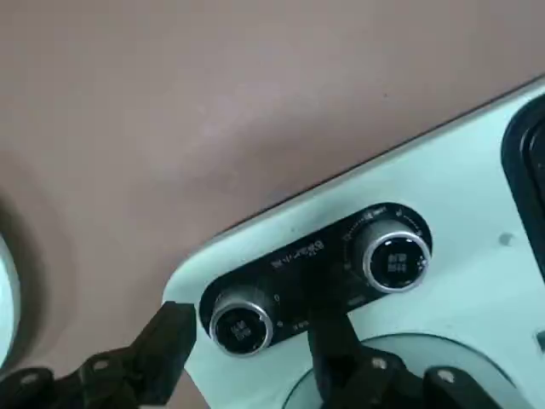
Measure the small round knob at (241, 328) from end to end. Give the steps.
True size: about 3.4 cm
Opposite edges: (241, 287), (241, 355)
Apparent size = 355 - 287 = 68 px
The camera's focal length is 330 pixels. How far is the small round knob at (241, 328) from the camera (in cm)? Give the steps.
Depth = focal length * true size / apparent size = 330 * 3.4 / 68 = 16.5 cm
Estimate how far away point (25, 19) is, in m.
0.205
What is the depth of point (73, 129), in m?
0.218
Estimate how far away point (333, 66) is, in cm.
20.8
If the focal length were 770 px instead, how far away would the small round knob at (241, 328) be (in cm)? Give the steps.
Depth = focal length * true size / apparent size = 770 * 3.4 / 68 = 38.5 cm
